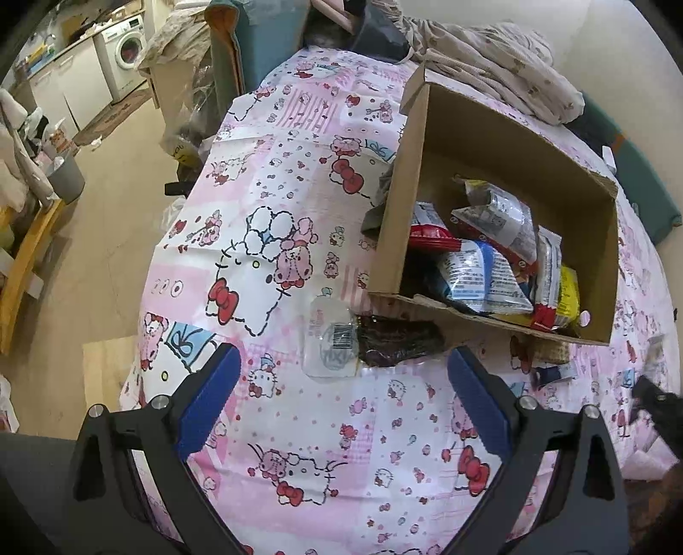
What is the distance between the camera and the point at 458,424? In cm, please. 20.4
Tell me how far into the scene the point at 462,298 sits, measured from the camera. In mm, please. 168
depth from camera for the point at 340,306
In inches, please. 9.6
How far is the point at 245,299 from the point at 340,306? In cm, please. 8.9
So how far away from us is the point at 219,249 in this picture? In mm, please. 253
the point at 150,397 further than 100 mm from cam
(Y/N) Y.
